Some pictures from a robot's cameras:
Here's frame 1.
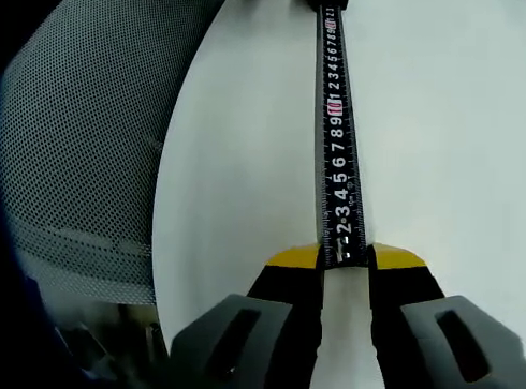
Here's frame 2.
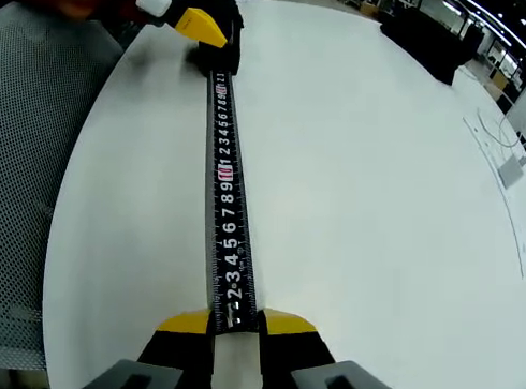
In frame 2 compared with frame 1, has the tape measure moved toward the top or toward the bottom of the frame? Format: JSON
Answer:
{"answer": "toward the bottom"}
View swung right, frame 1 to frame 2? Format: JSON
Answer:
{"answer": "yes"}
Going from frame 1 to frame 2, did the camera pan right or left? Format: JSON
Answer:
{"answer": "right"}
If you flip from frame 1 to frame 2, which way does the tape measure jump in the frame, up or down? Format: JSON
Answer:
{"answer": "down"}
